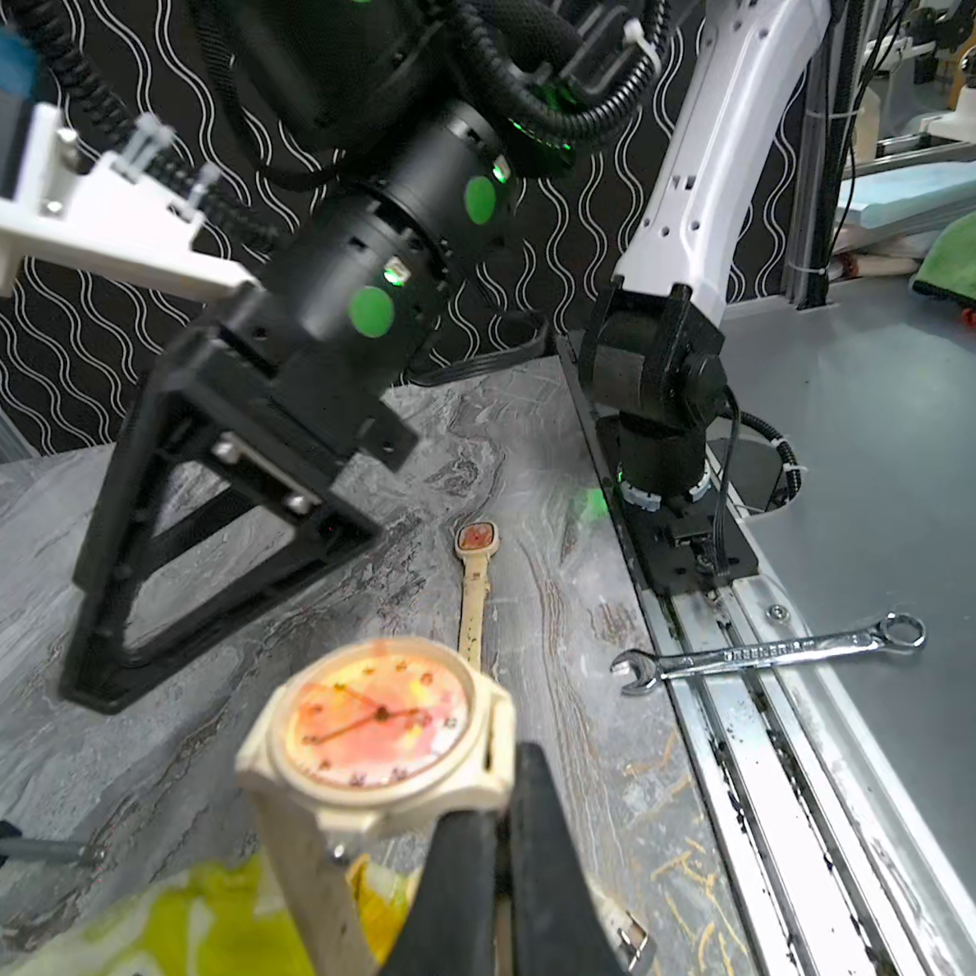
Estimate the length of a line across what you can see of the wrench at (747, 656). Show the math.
True span ≈ 16.5 cm
Endpoints: (633, 672), (924, 632)
Apparent span = √((924 − 633)² + (672 − 632)²) = 294 px
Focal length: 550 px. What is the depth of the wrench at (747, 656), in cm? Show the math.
Distance from the camera = focal length × true span ÷ apparent span = 550 × 16.5 ÷ 294 = 30.9 cm
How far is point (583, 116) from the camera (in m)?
0.200
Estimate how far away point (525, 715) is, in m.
0.320
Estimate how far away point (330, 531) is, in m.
0.154
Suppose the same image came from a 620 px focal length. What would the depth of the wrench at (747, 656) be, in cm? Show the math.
Distance from the camera = focal length × true span ÷ apparent span = 620 × 16.5 ÷ 294 = 34.8 cm
